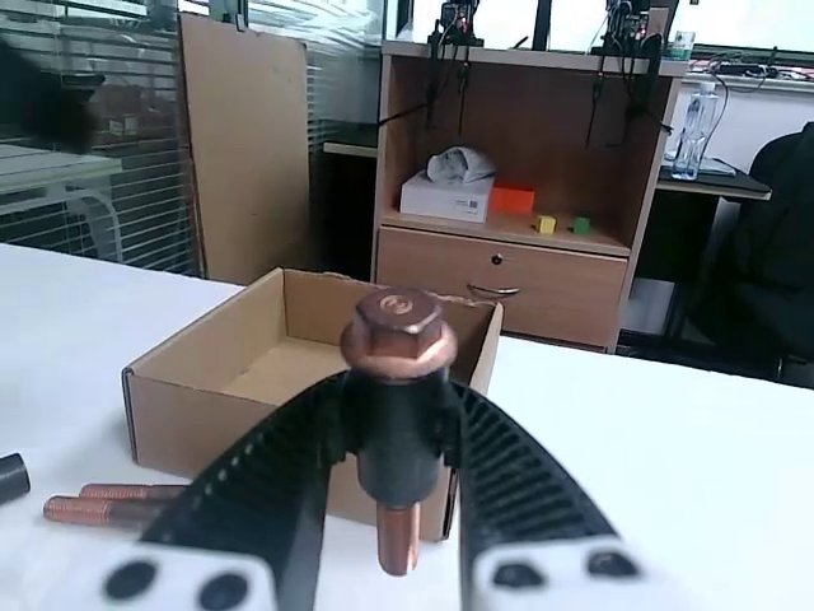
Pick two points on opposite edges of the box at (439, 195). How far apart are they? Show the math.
True size ≈ 19.1 cm
Opposite edges: (402, 192), (487, 200)
Apparent size = √((487 - 402)² + (200 - 192)²) = 85 px
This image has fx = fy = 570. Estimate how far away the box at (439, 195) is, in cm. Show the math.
Depth = focal length × true size / apparent size = 570 × 19.1 / 85 = 128.1 cm
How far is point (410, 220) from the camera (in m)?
1.243
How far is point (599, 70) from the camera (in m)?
1.042
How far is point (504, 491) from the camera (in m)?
0.094
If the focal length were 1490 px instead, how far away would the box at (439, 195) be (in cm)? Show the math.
Depth = focal length × true size / apparent size = 1490 × 19.1 / 85 = 334.8 cm
